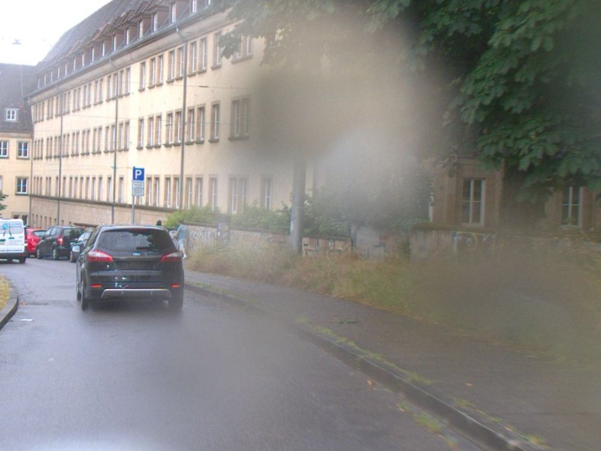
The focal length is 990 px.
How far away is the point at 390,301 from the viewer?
1658cm

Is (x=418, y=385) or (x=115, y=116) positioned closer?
(x=418, y=385)

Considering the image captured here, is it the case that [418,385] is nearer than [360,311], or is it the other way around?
[418,385]

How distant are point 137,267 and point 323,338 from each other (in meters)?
4.91

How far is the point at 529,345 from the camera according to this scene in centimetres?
1131

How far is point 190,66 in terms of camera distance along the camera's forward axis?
5826 centimetres

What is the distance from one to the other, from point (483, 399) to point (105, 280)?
931cm

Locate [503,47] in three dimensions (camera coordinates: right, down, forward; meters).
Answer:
(2.94, -2.47, 14.69)

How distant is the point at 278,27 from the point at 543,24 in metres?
7.37

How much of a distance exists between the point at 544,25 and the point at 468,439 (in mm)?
6566

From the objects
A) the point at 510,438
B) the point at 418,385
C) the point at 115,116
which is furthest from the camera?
the point at 115,116

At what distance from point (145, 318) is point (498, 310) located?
230 inches

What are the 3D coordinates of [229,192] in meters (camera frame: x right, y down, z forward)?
(-3.70, -1.63, 51.85)

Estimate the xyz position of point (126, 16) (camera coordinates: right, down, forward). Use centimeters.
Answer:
(-1400, -1610, 7843)

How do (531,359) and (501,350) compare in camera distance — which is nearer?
(531,359)

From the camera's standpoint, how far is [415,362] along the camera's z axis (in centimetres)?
1005

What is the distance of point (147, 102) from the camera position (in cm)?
6667

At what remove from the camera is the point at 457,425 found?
7669 mm

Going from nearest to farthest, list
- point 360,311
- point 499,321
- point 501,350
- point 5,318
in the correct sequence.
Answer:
point 501,350 → point 499,321 → point 5,318 → point 360,311

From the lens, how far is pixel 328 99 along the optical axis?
4152 centimetres

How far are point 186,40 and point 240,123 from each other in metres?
10.4

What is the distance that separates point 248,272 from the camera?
2608 centimetres

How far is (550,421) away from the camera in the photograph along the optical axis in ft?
23.5
